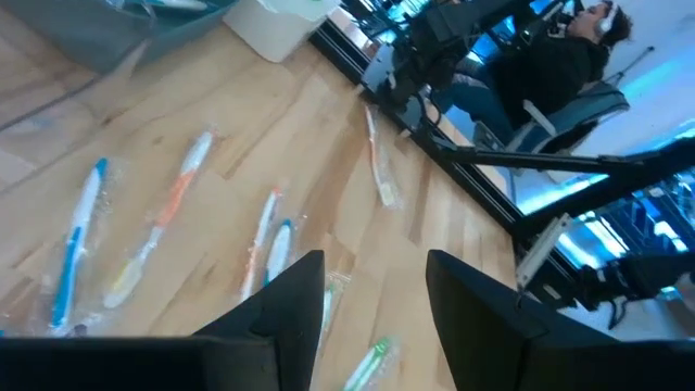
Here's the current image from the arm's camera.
3D distance between pixel (59, 259) and pixel (484, 121) (inches): 88.3
estimated depth of pixel (506, 84) (inches): 76.4
camera-nearest of pixel (59, 259) and pixel (484, 121): pixel (59, 259)
depth of pixel (453, 200) (inches): 23.6
closest to lens, pixel (188, 308) or pixel (194, 84): pixel (188, 308)
range to pixel (37, 114) (inches): 9.7
